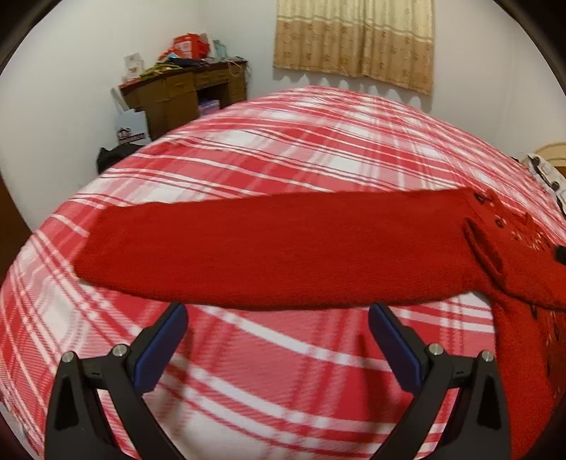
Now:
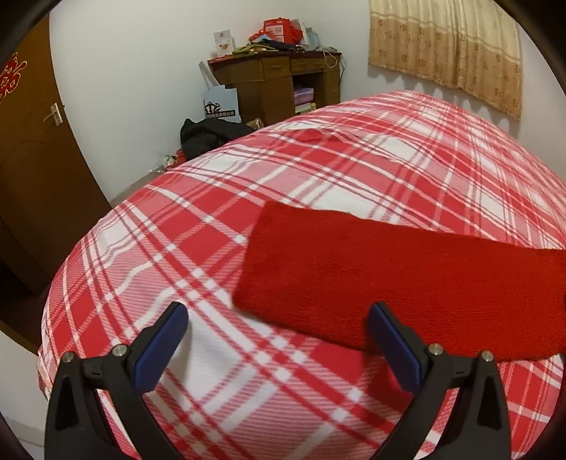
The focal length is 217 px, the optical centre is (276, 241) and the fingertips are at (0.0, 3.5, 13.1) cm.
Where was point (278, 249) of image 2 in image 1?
[102, 236]
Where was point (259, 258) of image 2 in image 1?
[90, 246]
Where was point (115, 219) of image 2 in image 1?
[30, 245]
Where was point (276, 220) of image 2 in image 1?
[108, 218]
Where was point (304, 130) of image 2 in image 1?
[159, 144]
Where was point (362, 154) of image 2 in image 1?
[197, 152]
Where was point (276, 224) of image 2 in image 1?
[107, 220]
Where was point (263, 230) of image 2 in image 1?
[98, 227]
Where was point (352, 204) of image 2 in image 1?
[170, 194]
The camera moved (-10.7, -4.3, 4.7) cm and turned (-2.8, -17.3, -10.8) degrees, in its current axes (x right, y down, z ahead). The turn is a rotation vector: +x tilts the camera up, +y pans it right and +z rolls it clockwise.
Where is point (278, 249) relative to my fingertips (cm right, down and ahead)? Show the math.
In image 1: (102, 236)
Lens distortion: too large to triangulate
Estimated depth ~ 14.6 cm
Right of the camera = (x - centre x) * depth / focal length = (278 - 276) * 14.6 / 217 = 0.1 cm
Down from the camera = (y - centre y) * depth / focal length = (249 - 241) * 14.6 / 217 = 0.5 cm
From the fingertips = (right, down, depth) - fingertips = (0.1, 0.5, 14.6) - (0.0, 3.5, 13.1) = (0.1, -3.0, 1.5) cm
Would the fingertips close on that exact spot? no
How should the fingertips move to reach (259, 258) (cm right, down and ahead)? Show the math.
In image 1: (90, 246)
Lens distortion: too large to triangulate
Estimated depth ~ 14.3 cm
Right of the camera = (x - centre x) * depth / focal length = (259 - 276) * 14.3 / 217 = -1.1 cm
Down from the camera = (y - centre y) * depth / focal length = (258 - 241) * 14.3 / 217 = 1.1 cm
From the fingertips = (right, down, depth) - fingertips = (-1.1, 1.1, 14.3) - (0.0, 3.5, 13.1) = (-1.1, -2.4, 1.2) cm
Would the fingertips close on that exact spot? no
